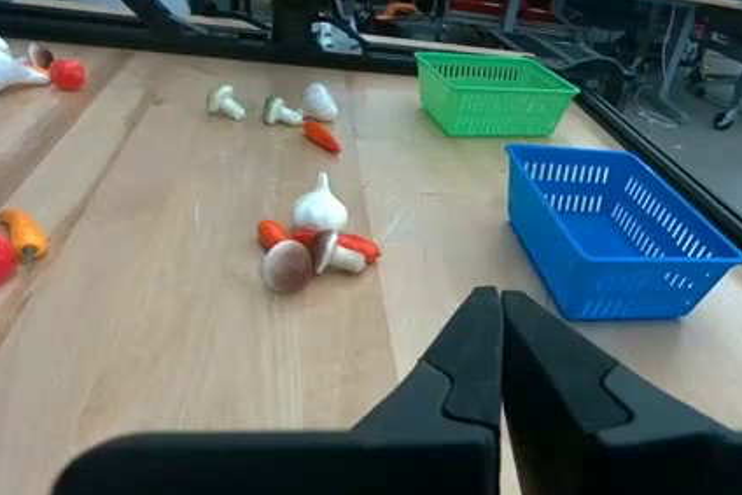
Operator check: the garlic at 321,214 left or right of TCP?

Left

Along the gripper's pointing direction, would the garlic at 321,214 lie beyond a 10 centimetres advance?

Yes

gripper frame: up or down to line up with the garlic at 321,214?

Down

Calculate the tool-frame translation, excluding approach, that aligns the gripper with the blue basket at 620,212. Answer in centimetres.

13.1 centimetres right, 10.3 centimetres down

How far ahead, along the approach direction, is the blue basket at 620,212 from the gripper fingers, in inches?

13.1 inches

